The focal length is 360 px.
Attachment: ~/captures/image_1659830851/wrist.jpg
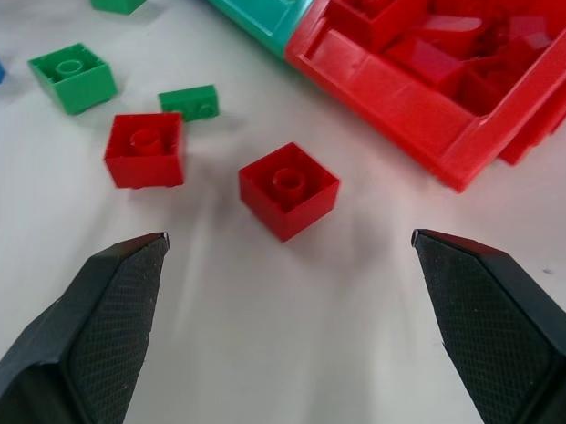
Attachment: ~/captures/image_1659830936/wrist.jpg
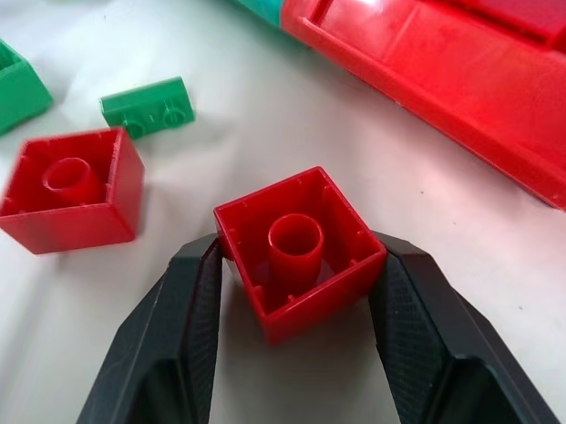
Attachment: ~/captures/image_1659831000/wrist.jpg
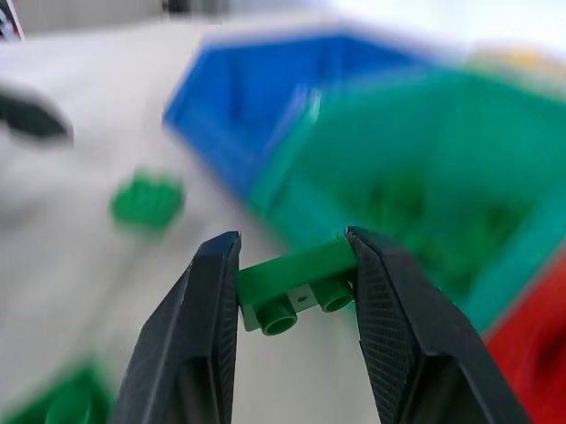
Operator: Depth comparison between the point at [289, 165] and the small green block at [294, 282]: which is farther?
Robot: the point at [289, 165]
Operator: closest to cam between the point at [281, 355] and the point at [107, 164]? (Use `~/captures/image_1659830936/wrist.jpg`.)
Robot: the point at [281, 355]
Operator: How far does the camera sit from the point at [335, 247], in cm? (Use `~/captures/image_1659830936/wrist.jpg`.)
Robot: about 9.3 centimeters
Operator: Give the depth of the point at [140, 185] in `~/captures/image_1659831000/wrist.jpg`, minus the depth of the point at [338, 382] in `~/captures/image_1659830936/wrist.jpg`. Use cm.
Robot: 13.0 centimeters
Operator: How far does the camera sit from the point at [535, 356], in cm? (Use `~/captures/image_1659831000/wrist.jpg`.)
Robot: about 11.9 centimeters
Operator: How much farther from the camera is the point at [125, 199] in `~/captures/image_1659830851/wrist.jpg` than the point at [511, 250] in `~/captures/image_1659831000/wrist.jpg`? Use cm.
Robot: 5.0 centimeters
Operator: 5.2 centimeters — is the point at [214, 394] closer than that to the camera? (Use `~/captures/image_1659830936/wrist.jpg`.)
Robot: nope
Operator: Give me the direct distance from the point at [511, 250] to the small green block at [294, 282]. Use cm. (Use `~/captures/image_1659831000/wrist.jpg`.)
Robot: about 9.0 centimeters
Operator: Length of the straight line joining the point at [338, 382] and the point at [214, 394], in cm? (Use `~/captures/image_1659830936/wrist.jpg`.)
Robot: about 3.1 centimeters
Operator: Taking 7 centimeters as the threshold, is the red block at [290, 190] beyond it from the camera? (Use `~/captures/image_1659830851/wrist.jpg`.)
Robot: yep
